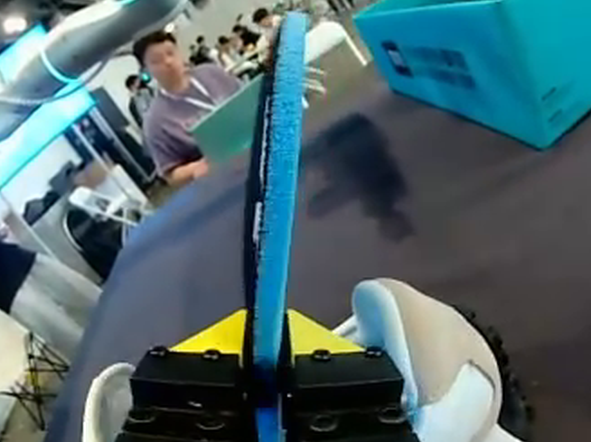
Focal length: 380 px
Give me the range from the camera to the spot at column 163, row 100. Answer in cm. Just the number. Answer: 154.5
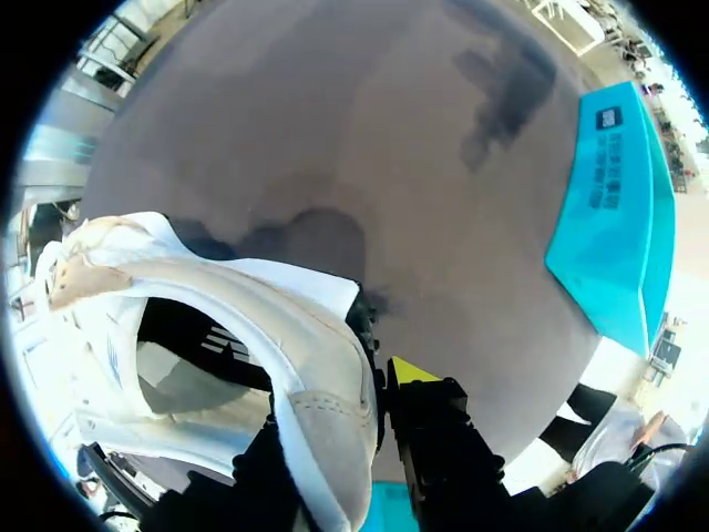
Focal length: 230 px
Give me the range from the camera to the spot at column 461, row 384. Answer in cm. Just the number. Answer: 24.1
